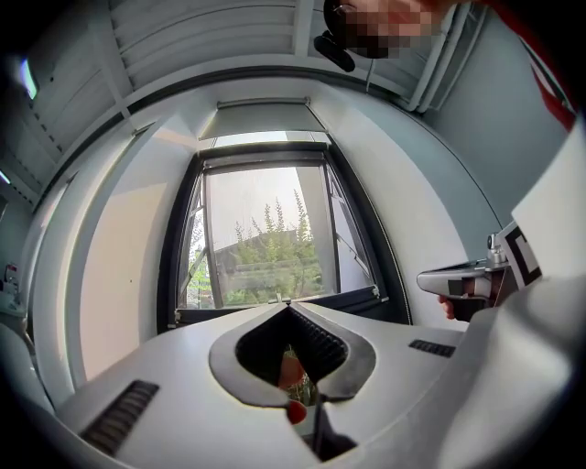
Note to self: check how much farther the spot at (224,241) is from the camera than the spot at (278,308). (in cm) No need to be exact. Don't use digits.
Fifty-eight centimetres
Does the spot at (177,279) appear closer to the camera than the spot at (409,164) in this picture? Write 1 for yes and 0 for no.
0
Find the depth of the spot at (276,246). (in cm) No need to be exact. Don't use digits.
Seventy-two centimetres
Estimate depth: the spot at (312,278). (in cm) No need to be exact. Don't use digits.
Seventy-four centimetres
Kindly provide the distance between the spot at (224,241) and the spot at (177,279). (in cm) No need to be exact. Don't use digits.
Thirty-four centimetres
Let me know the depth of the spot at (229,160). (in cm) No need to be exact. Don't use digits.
Sixty-four centimetres
